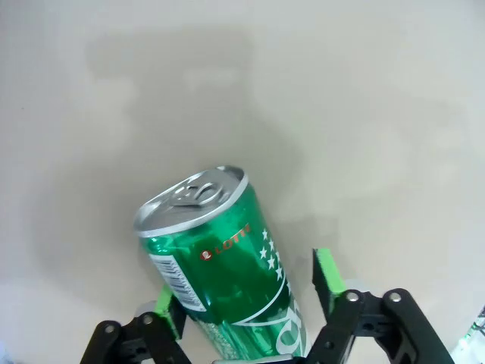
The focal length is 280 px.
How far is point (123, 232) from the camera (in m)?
0.13
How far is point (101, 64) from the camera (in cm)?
10.7
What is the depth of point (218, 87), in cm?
12.1
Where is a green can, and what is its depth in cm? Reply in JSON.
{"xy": [204, 234], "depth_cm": 9.3}
